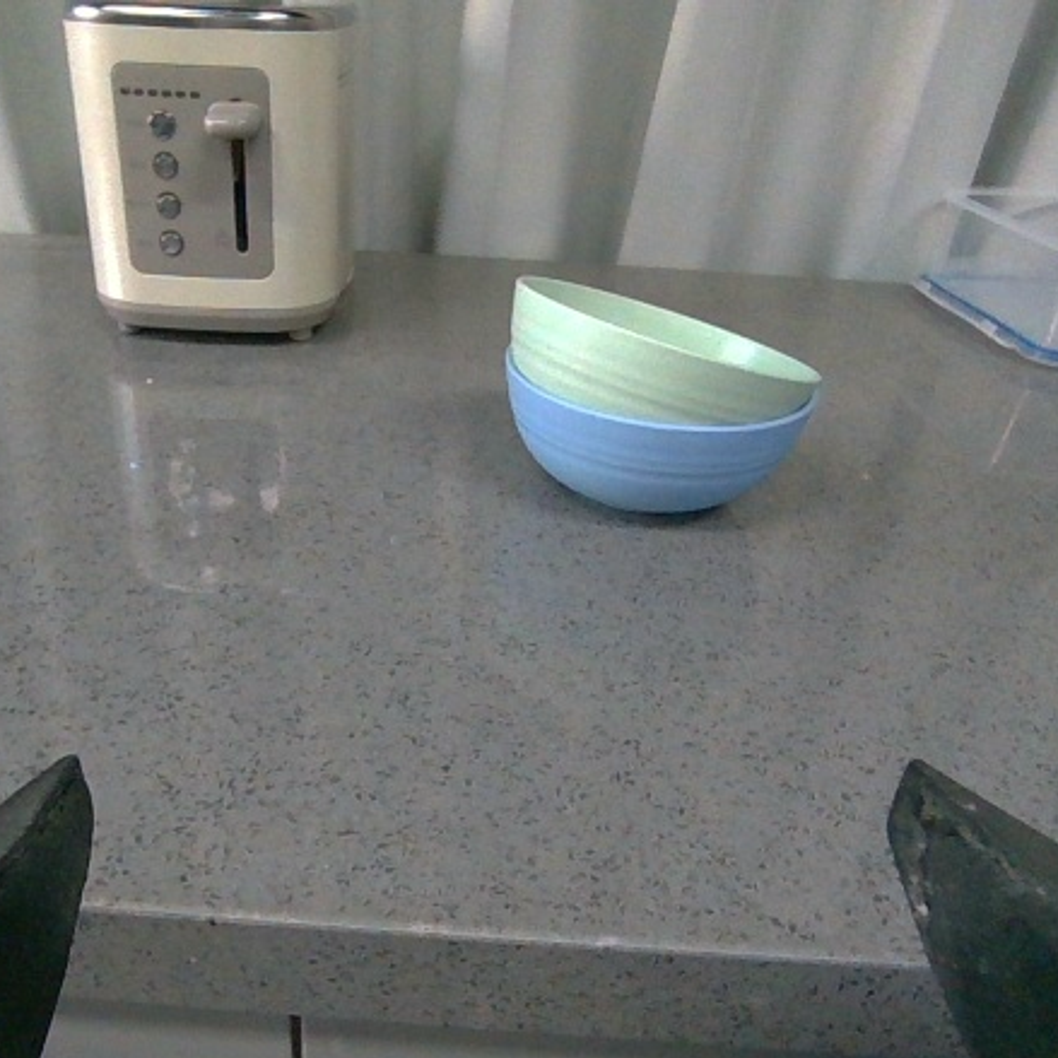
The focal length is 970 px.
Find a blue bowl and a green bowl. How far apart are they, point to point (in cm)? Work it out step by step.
Blue bowl: at (630, 463), depth ≈ 38.4 cm
Green bowl: at (603, 350), depth ≈ 37.3 cm
Difference across the image ≈ 4.5 cm
Depth difference = 38.4 − 37.3 = 1.1 cm
Straight-line distance = √(difference across the image² + depth difference²) = √(4.5² + 1.1²) = 4.6 cm
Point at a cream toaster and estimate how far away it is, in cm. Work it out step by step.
Pixel: (213, 107)
Edges: (83, 168), (348, 168)
Size in pixels = 348 − 83 = 265 px
Physical size ≈ 14.9 cm
Distance from the camera = focal length × physical size ÷ size in pixels = 970 × 14.9 ÷ 265 = 54.5 cm
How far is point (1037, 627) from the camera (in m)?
0.362
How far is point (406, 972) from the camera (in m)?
0.243
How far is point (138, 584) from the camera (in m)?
0.362
